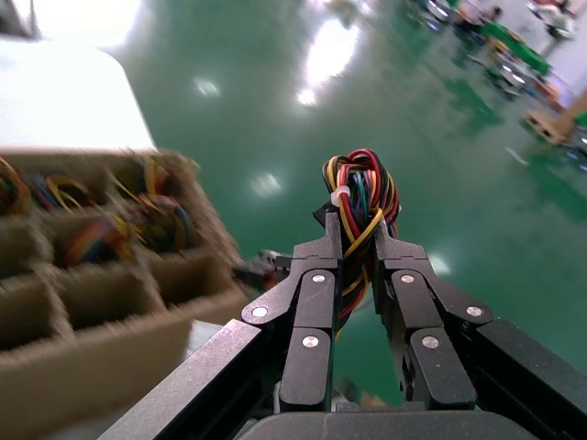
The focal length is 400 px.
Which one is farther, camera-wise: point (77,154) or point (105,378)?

Of point (77,154) and point (105,378), the more distant from the viewpoint is point (77,154).

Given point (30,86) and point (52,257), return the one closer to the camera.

Looking at point (30,86) and point (52,257), the camera sits closer to point (52,257).

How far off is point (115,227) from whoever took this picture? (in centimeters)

Point (115,227) sits 49.7 centimeters from the camera.

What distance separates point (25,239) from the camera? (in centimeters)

Point (25,239) lies at roughly 47.7 centimeters from the camera.

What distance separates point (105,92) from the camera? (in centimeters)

In this image, the depth of point (105,92) is roughly 106.3 centimeters.

